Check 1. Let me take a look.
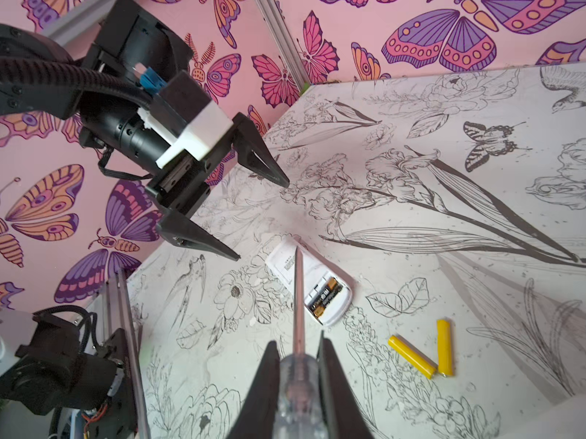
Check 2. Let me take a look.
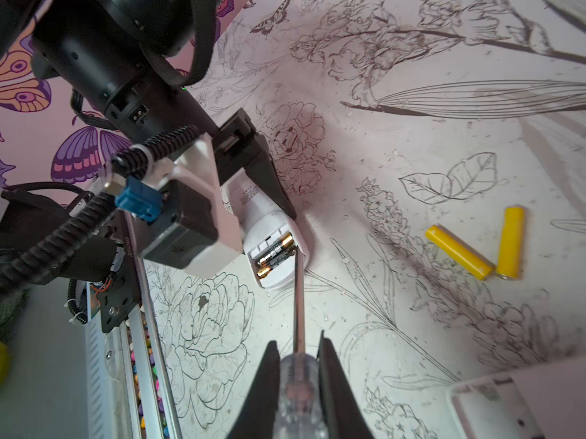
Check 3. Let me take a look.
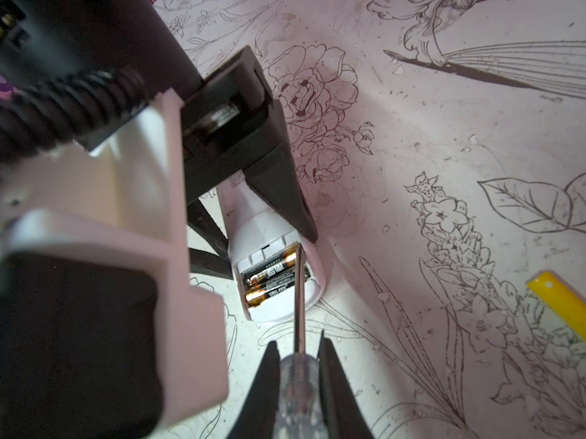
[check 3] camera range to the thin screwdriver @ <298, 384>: 7 cm.
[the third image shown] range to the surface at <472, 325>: 12 cm.
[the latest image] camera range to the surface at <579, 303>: 10 cm.
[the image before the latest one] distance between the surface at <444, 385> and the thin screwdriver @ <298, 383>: 13 cm.
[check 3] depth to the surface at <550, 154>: 13 cm.
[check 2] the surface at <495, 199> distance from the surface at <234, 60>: 45 cm.
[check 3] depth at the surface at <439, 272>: 13 cm.
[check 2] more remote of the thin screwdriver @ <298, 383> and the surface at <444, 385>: The surface at <444, 385>.
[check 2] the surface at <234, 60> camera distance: 44 cm.
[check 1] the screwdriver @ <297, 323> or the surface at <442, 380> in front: The screwdriver @ <297, 323>.
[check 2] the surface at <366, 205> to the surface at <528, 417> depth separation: 10 cm.
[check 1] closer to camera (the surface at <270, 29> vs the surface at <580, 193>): The surface at <580, 193>.
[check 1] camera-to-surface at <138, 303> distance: 52 cm.
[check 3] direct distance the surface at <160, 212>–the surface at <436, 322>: 13 cm.
